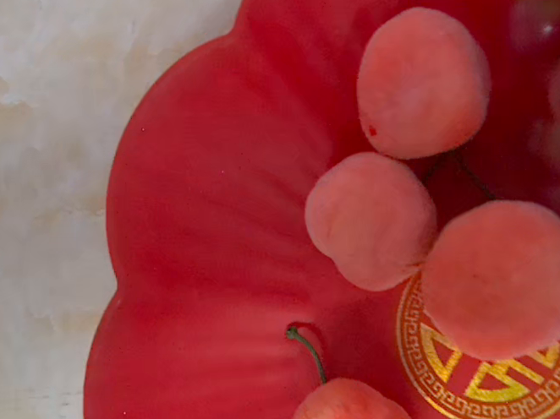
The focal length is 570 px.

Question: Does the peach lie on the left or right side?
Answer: Right

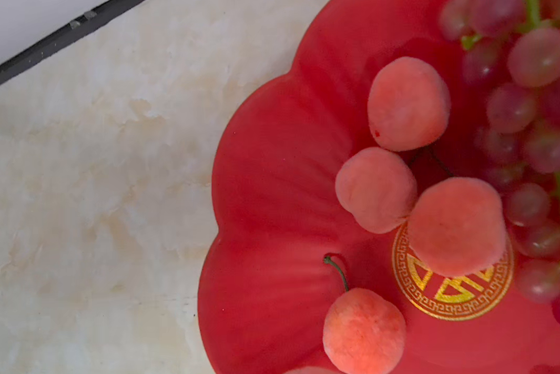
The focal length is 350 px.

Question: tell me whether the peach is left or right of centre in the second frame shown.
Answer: Right

